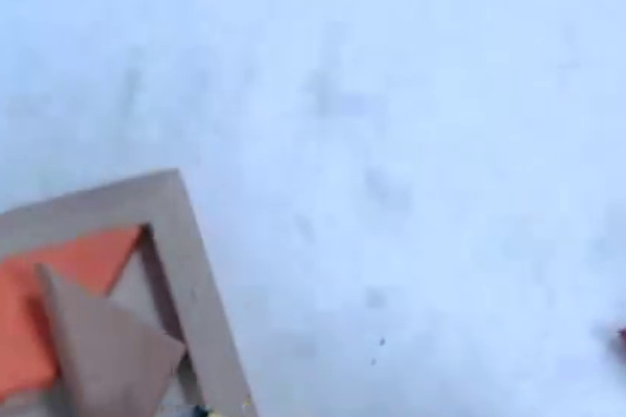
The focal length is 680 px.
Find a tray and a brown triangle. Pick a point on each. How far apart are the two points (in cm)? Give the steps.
Tray: pixel (200, 302), depth ≈ 14.9 cm
Brown triangle: pixel (111, 362), depth ≈ 14.3 cm
Offset in the image plane ≈ 2.2 cm
Depth offset = 14.9 - 14.3 = 0.6 cm
Total distance = sqrt(offset in the image plane^2 + depth offset^2) = sqrt(2.2^2 + 0.6^2) = 2.3 cm
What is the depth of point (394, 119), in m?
0.167
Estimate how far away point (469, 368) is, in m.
0.164
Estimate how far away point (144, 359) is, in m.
0.147
